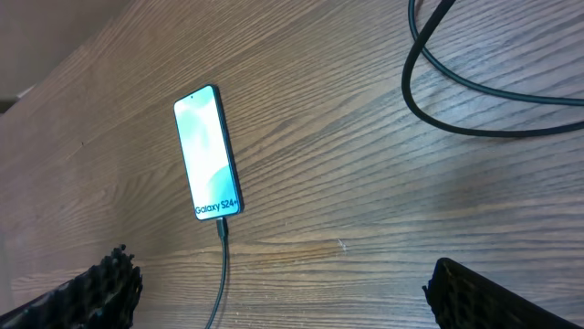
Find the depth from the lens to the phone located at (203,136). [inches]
14.3 in

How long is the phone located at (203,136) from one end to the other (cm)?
15.6 cm

